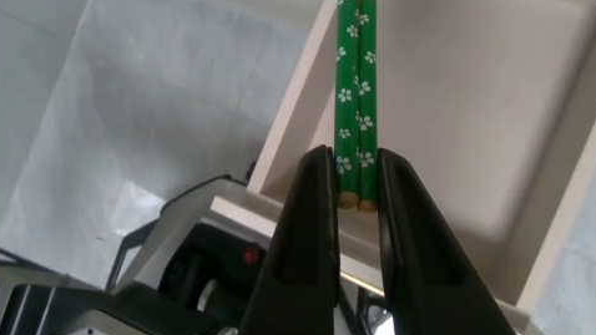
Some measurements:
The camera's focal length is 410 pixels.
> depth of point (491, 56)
Roughly 57.5 centimeters
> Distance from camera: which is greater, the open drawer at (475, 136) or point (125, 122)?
Point (125, 122)
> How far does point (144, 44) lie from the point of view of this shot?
Roughly 114.6 centimeters
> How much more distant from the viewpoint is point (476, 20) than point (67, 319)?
Roughly 9.5 centimeters
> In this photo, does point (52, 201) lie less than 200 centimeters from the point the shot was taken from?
Yes
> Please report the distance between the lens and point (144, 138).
Roughly 114.0 centimeters
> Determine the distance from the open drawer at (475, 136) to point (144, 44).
Roughly 92.8 centimeters
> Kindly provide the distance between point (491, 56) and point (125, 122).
Roughly 95.2 centimeters
